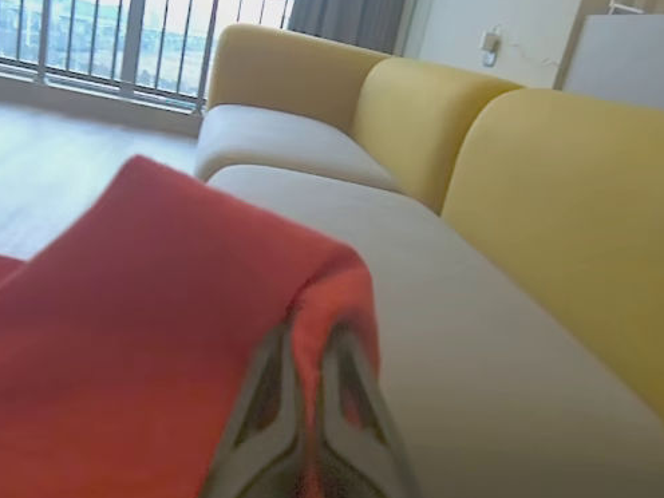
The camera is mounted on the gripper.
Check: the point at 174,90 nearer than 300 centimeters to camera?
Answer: No
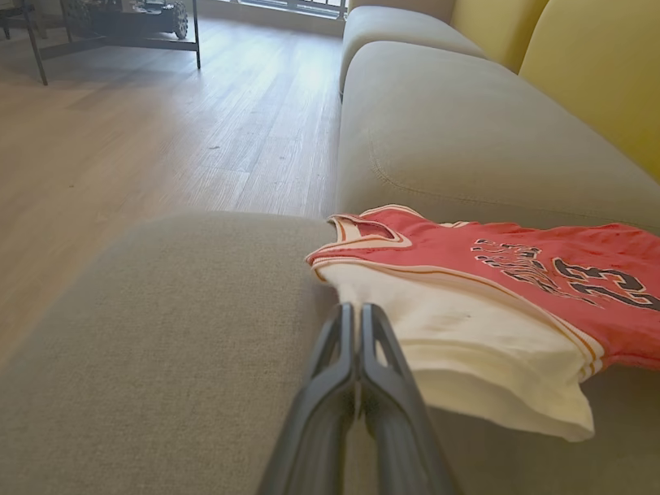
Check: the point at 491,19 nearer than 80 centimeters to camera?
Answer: No
